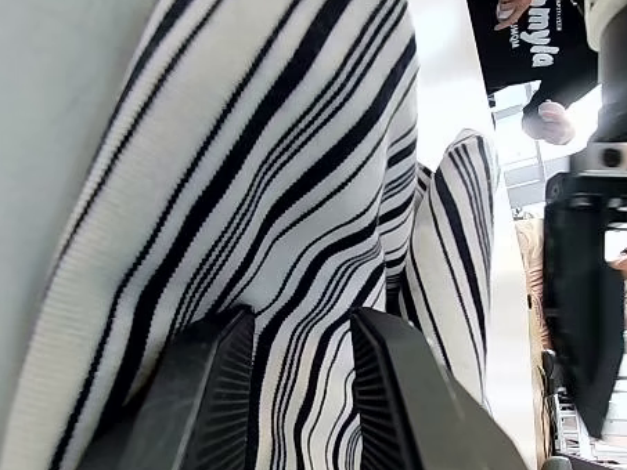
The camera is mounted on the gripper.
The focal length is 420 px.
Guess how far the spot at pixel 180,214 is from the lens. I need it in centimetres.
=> 7.7
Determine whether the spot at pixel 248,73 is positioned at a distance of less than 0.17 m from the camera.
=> Yes.
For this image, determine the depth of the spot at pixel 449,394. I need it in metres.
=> 0.063
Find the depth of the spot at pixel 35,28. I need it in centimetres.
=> 7.5
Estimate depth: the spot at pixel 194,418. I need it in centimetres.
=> 5.8
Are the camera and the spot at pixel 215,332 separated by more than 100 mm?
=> No.
